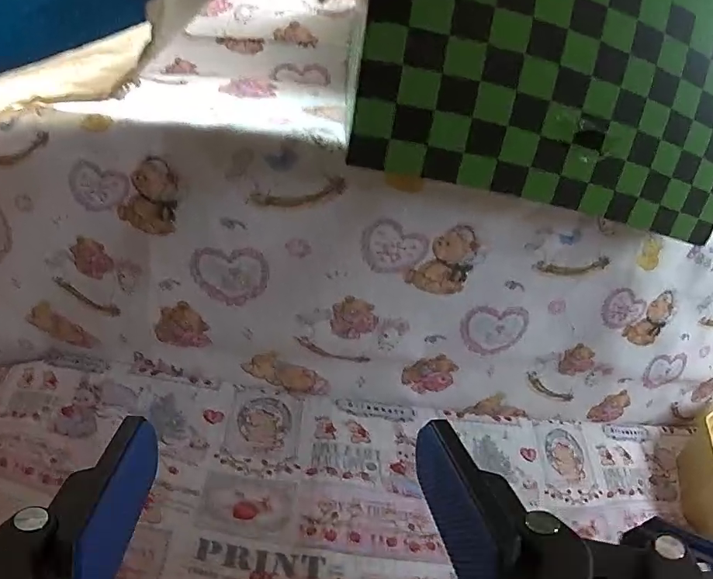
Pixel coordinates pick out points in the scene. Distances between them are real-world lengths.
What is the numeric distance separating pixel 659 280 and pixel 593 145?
0.347ft

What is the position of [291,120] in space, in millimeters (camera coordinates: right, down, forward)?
(-26, -71, 191)

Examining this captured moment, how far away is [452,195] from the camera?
0.623ft

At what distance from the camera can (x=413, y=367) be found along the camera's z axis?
247 millimetres

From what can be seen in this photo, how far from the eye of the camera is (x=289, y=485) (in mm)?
205

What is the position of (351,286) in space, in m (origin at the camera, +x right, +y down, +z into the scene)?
(-0.002, -0.002, 0.215)

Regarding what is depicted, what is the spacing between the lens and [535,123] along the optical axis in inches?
5.95

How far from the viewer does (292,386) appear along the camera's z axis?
25.3cm

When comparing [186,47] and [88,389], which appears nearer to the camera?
[88,389]

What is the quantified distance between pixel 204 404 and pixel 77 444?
0.231ft

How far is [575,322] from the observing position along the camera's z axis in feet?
0.762

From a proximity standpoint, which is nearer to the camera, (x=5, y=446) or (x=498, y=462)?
(x=5, y=446)

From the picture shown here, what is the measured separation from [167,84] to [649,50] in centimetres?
22.1

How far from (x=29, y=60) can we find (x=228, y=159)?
9.6cm

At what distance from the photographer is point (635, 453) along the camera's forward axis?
0.848 feet

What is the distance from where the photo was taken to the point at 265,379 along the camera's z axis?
9.80 inches

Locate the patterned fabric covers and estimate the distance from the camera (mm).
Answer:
[262,559], 170 mm

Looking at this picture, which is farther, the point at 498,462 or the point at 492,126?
the point at 498,462
